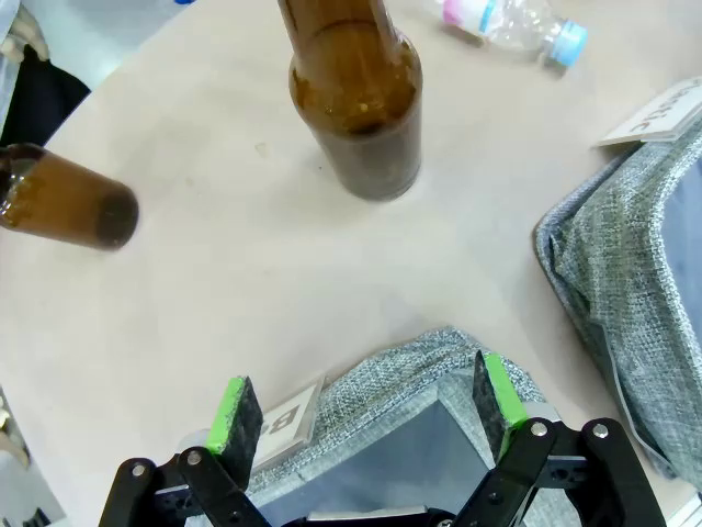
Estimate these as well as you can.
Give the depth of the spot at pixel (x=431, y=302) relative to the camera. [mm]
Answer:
238 millimeters.
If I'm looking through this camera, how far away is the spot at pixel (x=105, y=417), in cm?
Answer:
26.2 centimeters.
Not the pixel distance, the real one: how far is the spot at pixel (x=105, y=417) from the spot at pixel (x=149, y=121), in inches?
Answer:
9.4 inches.
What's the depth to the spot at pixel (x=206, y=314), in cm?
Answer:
25.6 centimeters.
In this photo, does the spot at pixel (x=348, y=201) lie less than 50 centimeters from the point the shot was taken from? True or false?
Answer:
True.
